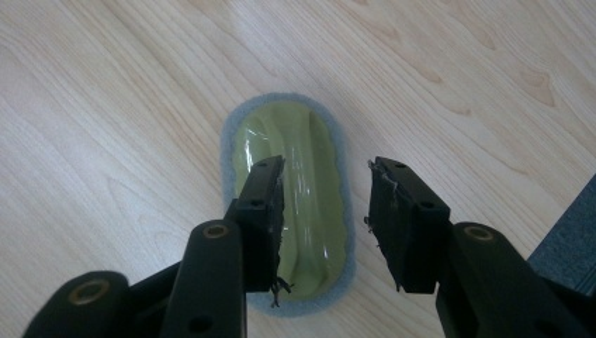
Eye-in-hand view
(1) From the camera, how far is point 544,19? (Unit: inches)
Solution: Its depth is about 10.2 in.
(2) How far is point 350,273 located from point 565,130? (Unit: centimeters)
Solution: Just about 21.4 cm.
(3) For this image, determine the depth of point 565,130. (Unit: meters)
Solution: That's 0.249 m.
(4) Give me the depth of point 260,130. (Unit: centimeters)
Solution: Close to 17.0 cm.
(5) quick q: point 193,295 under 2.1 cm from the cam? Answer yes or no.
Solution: No
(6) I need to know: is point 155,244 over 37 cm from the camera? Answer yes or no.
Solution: No
